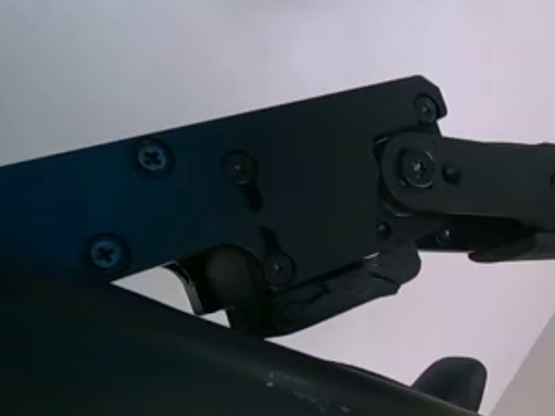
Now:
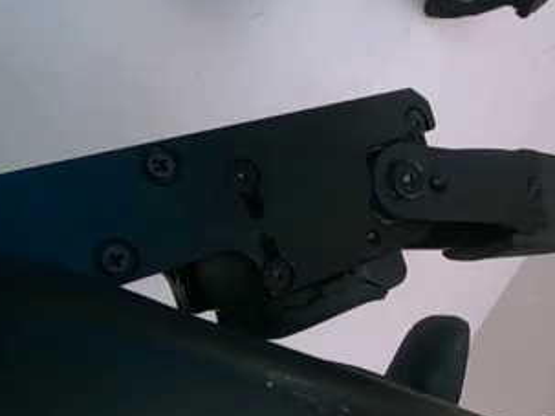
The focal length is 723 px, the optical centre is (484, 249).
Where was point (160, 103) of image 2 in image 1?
[222, 80]
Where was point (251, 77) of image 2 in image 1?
[312, 56]
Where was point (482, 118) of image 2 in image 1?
[545, 103]
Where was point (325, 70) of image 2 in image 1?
[385, 50]
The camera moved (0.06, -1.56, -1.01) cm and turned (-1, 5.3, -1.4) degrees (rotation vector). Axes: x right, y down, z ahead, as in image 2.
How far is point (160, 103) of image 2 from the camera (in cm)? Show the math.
In image 1: (222, 80)
Lens distortion: small
Corrected for the turn = (222, 80) rotated by (1, -5.3, 1.4) degrees = (147, 52)
Parallax in y = 52 - 103 = -51 px
Pixels from centre = 52 - 249 = -197 px
Depth = (focal length · move down - pixels from centre · move ahead) / parallax = (723 · (-1.56) - (-197) · (-1.01)) / (-51) = (-1127.88 - 198.97) / (-51) = -1326.85 / (-51) = 26.0 cm
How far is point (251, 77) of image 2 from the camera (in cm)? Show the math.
In image 1: (312, 56)
Lens distortion: small
Corrected for the turn = (312, 56) rotated by (1, -5.3, 1.4) degrees = (244, 32)
Parallax in y = 32 - 77 = -45 px
Pixels from centre = 32 - 249 = -217 px
Depth = (focal length · move down - pixels from centre · move ahead) / parallax = (723 · (-1.56) - (-217) · (-1.01)) / (-45) = (-1127.88 - 219.17) / (-45) = -1347.05 / (-45) = 29.9 cm
